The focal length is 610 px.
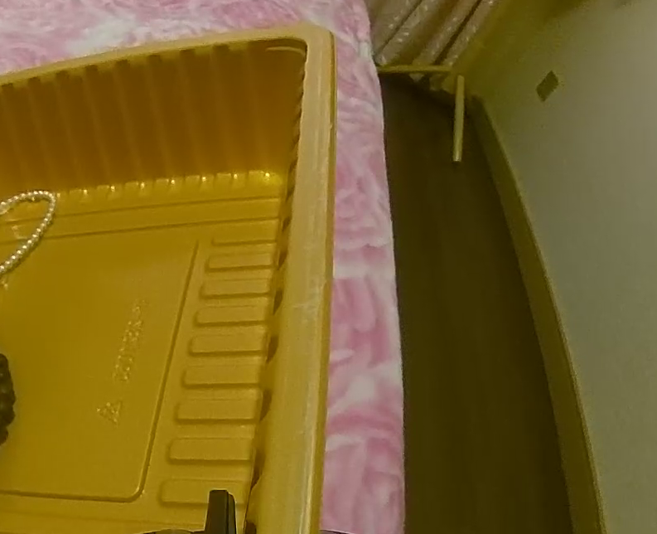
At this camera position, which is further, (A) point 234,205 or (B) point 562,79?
(B) point 562,79

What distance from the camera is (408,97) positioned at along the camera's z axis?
1.993 meters

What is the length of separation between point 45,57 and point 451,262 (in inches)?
47.82

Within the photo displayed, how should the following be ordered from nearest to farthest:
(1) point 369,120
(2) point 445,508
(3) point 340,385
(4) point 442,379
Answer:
(3) point 340,385
(1) point 369,120
(2) point 445,508
(4) point 442,379

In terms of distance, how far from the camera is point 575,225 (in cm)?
148.9

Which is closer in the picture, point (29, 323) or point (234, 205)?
point (29, 323)

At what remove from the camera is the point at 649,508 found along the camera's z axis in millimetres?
980

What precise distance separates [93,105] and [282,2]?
43.6 centimetres

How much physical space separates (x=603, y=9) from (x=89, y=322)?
5.959ft

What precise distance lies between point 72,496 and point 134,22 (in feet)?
1.446

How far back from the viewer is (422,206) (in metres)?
1.609

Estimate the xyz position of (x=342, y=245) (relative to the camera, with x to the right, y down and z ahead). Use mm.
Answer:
(9, -14, 402)

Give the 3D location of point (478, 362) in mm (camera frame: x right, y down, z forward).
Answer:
(330, 201, 1319)

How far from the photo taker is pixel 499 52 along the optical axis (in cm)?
192.6

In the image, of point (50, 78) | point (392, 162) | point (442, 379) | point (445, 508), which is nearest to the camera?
point (50, 78)

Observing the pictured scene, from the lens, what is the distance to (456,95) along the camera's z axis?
73.49 inches

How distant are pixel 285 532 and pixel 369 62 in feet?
2.010

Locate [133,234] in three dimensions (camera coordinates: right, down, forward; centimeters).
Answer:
(-8.6, -1.6, 26.8)

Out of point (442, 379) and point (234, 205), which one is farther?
point (442, 379)

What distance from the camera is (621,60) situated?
147.0cm

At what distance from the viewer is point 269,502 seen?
102 mm

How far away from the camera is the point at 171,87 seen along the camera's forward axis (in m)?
0.271

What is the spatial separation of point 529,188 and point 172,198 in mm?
1596
